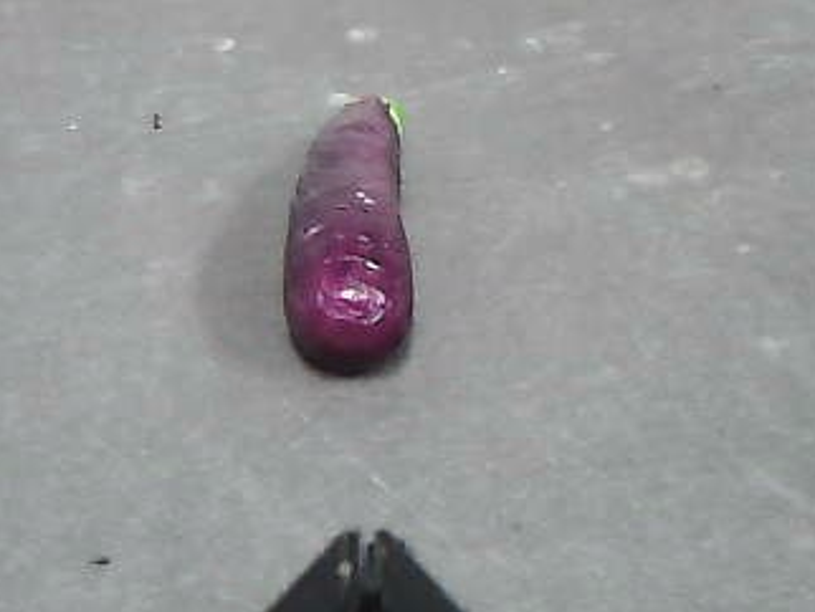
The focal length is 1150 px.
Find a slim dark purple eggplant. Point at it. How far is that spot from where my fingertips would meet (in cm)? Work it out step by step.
Where the fingertips would meet: at (362, 569), depth ≈ 13.3 cm
Slim dark purple eggplant: at (348, 271), depth ≈ 31.5 cm
Forward = object depth − fingertip depth = 31.5 − 13.3 = 18.2 cm
Right of the fingertips ≈ -0.4 cm
Down from the fingertips ≈ -4.5 cm
Straight-line distance = √(forward² + right² + down²) = √(18.2² + (-0.4)² + (-4.5)²) = 18.8 cm
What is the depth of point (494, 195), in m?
0.416
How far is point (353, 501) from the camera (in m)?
0.289
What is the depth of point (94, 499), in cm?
29.3
